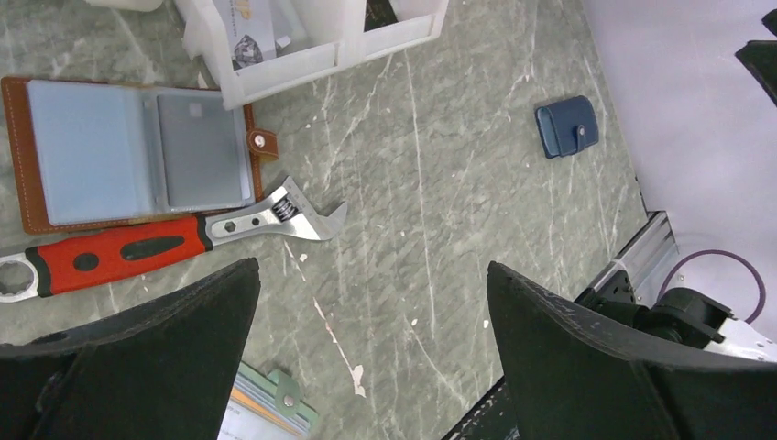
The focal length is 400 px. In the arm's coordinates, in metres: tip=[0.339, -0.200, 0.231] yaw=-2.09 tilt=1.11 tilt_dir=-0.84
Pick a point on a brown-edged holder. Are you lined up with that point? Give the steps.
Brown-edged holder: at (128, 151)
Spot straight below the gripper: (244, 269)
Gap right in the image ≈ -0.089 m
Gap up in the image ≈ 0.084 m
Image right, in the arm's axes = (cos(yaw), sin(yaw)) = (cos(-2.09), sin(-2.09)) = (-0.496, -0.868)
Image up, in the arm's axes = (-sin(yaw), cos(yaw)) = (0.868, -0.496)
Move = gap right · image right + gap up · image up = -0.089 · (-0.496, -0.868) + 0.084 · (0.868, -0.496) = (0.117, 0.036) m
Goal = tip + move = (0.339, -0.200) + (0.117, 0.036) = (0.456, -0.164) m
Distance to move = √(0.117² + 0.036²) = 0.122 m
Lined up (within 0.02 m)? 0.122 ≥ 0.02, so no
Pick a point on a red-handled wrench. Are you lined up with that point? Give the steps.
Red-handled wrench: at (137, 252)
Spot straight below the gripper: (244, 269)
Gap right in the image ≈ -0.078 m
Gap up in the image ≈ 0.012 m
Image right, in the arm's axes = (cos(yaw), sin(yaw)) = (cos(-2.09), sin(-2.09)) = (-0.496, -0.868)
Image up, in the arm's axes = (-sin(yaw), cos(yaw)) = (0.868, -0.496)
Move = gap right · image right + gap up · image up = -0.078 · (-0.496, -0.868) + 0.012 · (0.868, -0.496) = (0.049, 0.062) m
Goal = tip + move = (0.339, -0.200) + (0.049, 0.062) = (0.388, -0.138) m
Distance to move = √(0.049² + 0.062²) = 0.079 m
Lined up (within 0.02 m)? 0.079 ≥ 0.02, so no
